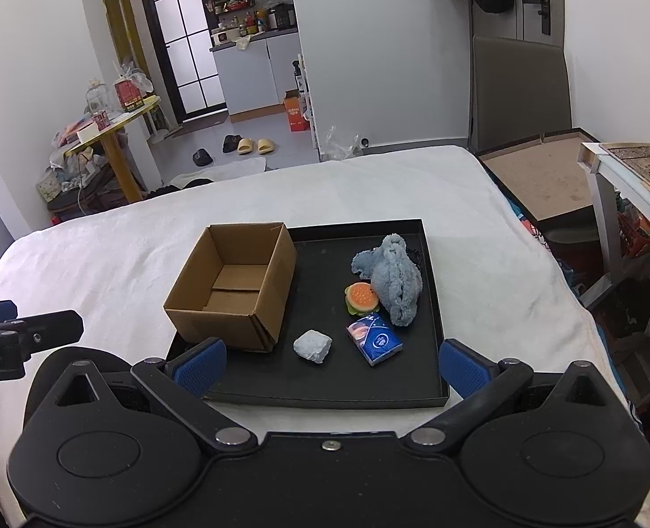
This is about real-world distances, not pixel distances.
point-to-point distance the spot at [187, 23]–the spot at [429, 86] ... 8.4 ft
point-to-point distance the spot at [401, 139]–the spot at [147, 15] ... 9.5 ft
point-to-point distance the spot at [210, 164]–the spot at [305, 161] ... 2.4 ft
viewer distance to the spot at [210, 164] ... 7.2 ft
depth reading for the spot at [147, 15] ... 7.5 ft
depth to the spot at [305, 161] ... 6.5 ft
